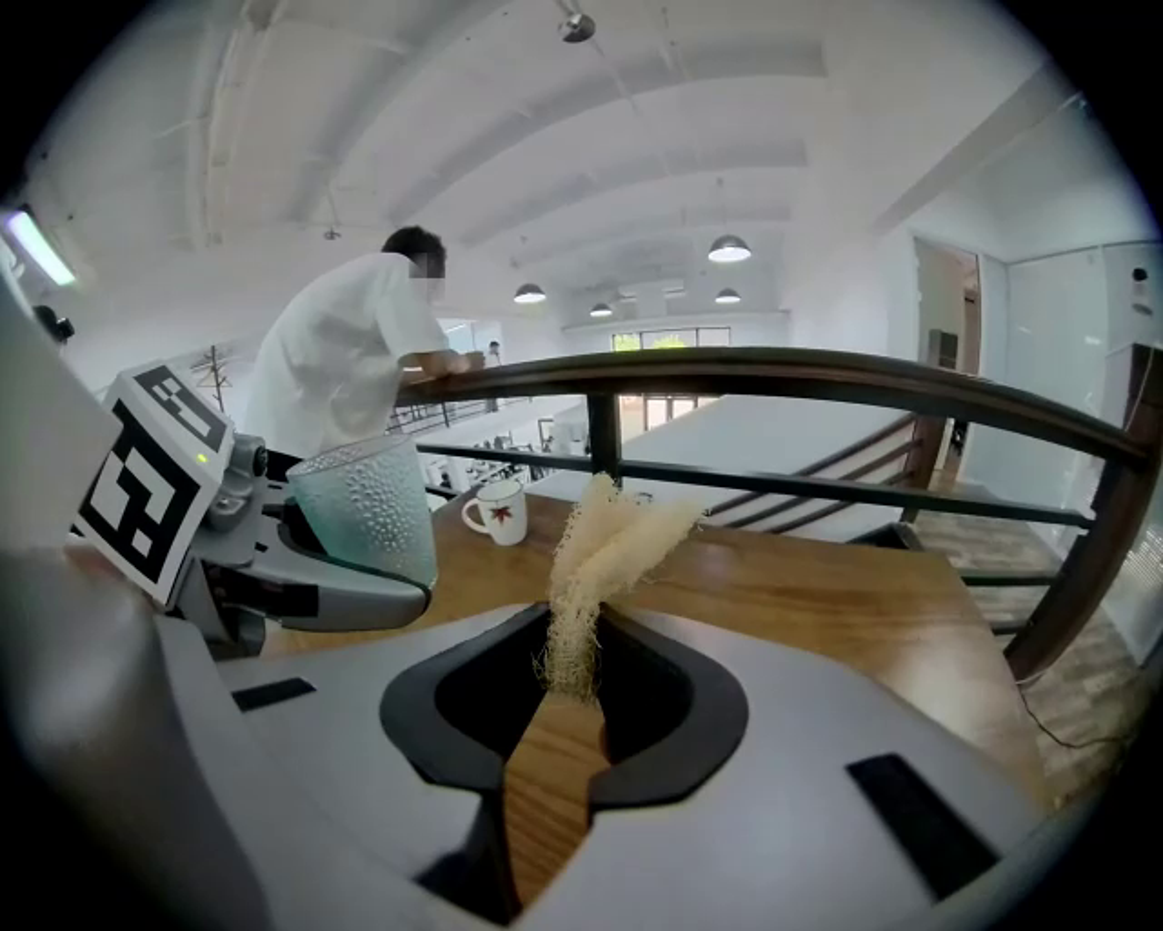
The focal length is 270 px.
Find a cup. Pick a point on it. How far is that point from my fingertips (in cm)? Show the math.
Where the fingertips would meet: pixel (558, 595), depth ≈ 10.7 cm
Cup: pixel (498, 502), depth ≈ 40.2 cm
Forward = object depth - fingertip depth = 40.2 - 10.7 = 29.5 cm
Right of the fingertips ≈ -10.8 cm
Down from the fingertips ≈ 0.1 cm
Total distance = √(forward² + right² + down²) = √(29.5² + (-10.8)² + 0.1²) = 31.4 cm
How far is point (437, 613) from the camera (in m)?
0.318
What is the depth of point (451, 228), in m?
2.993
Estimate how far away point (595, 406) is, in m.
0.542
